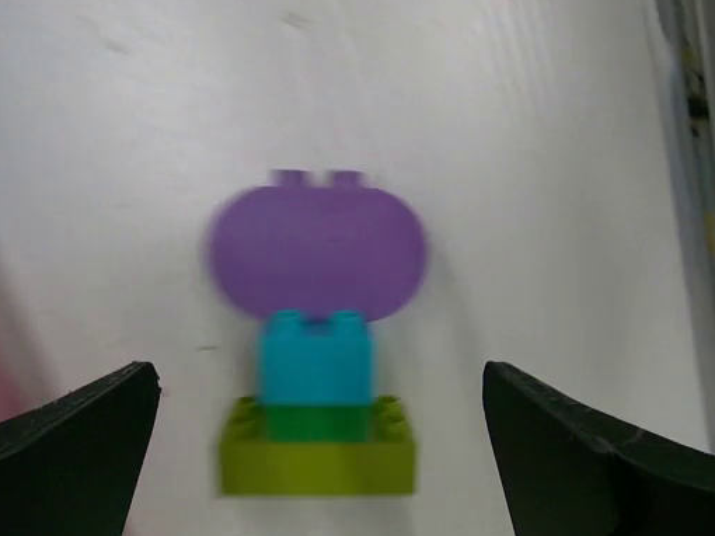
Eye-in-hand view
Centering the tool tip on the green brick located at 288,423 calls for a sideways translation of 0.9 cm left.
